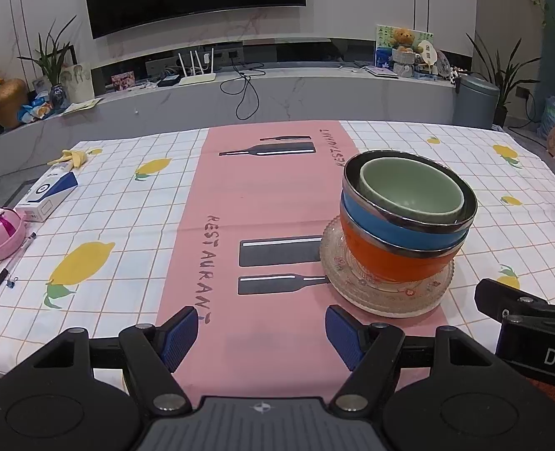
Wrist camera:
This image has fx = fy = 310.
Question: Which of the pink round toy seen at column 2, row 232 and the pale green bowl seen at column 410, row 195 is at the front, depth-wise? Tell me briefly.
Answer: The pale green bowl, by the look of it.

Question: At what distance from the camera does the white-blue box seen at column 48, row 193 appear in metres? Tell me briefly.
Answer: Close to 0.439 metres.

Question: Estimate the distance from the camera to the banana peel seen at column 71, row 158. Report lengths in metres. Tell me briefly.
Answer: Depth: 0.573 metres.

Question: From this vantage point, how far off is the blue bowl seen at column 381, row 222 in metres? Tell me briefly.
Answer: Roughly 0.231 metres.

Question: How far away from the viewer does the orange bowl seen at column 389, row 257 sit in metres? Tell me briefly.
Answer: Roughly 0.243 metres.

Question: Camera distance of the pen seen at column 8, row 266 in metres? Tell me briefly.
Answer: 0.342 metres or so.

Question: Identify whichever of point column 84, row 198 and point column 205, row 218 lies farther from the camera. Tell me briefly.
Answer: Point column 84, row 198, by depth.

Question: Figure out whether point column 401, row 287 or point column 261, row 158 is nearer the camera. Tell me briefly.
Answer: Should be point column 401, row 287.

